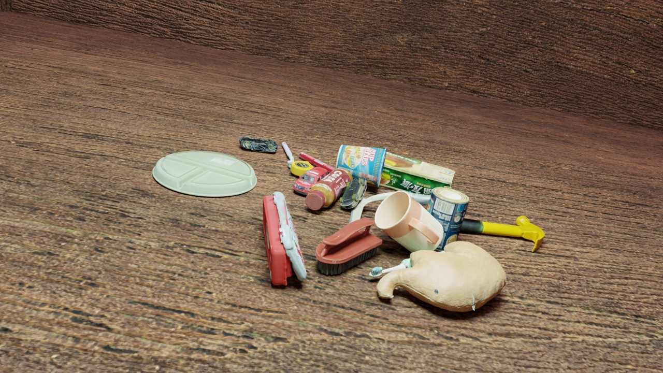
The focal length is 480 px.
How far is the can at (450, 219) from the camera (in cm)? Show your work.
Edges: (455, 189), (437, 249)
Actual span ≈ 12.4 cm
Span in pixels = √((455 - 437)² + (249 - 189)²) = 63 px
Distance = focal length · actual span / span in pixels = 480 · 12.4 / 63 = 94.5 cm
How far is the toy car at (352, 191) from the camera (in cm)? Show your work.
Edges: (361, 177), (346, 209)
Actual span ≈ 7.7 cm
Span in pixels = √((361 - 346)² + (209 - 177)²) = 35 px
Distance = focal length · actual span / span in pixels = 480 · 7.7 / 35 = 105.6 cm
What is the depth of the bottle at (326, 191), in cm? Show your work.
Edges: (347, 170), (309, 208)
Actual span ≈ 12.0 cm
Span in pixels = √((347 - 309)² + (208 - 170)²) = 54 px
Distance = focal length · actual span / span in pixels = 480 · 12.0 / 54 = 106.7 cm
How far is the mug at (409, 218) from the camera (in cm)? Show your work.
Edges: (382, 200), (435, 249)
Actual span ≈ 13.2 cm
Span in pixels = √((435 - 382)² + (249 - 200)²) = 72 px
Distance = focal length · actual span / span in pixels = 480 · 13.2 / 72 = 88.0 cm
